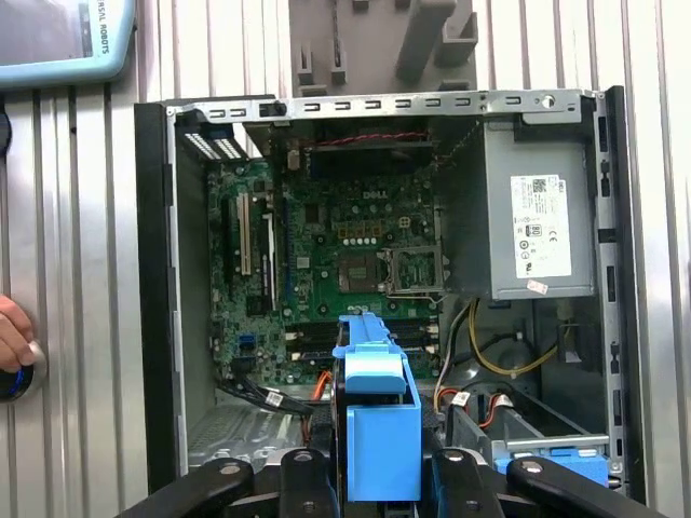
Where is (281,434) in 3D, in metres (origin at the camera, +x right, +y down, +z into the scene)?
(-0.053, 0.147, 0.368)

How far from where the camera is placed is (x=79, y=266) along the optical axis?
479 mm

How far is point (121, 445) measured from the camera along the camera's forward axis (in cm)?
47.6

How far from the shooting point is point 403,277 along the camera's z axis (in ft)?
1.502

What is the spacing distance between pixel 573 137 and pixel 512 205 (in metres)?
0.071

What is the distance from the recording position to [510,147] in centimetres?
32.6

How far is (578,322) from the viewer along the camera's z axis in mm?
371

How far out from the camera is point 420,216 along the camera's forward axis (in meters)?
0.465

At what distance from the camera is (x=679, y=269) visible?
487 millimetres

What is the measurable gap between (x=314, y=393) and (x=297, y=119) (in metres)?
0.256

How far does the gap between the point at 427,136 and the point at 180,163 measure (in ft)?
0.642

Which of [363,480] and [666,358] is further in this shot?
[666,358]

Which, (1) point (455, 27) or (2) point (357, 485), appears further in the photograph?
(1) point (455, 27)

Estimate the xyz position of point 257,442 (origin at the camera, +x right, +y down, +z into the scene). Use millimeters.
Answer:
(-70, 147, 351)

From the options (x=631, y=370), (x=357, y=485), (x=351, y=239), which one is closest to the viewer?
(x=357, y=485)

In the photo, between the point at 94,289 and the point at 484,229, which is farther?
the point at 94,289

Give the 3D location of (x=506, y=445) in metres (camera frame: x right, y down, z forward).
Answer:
(0.121, 0.134, 0.314)

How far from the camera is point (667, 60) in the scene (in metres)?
0.492

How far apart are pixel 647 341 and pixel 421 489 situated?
489mm

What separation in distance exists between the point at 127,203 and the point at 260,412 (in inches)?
10.84

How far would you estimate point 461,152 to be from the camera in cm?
38.6

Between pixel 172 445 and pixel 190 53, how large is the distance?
0.416 m

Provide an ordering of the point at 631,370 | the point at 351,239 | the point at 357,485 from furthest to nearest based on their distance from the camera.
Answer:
the point at 351,239, the point at 631,370, the point at 357,485
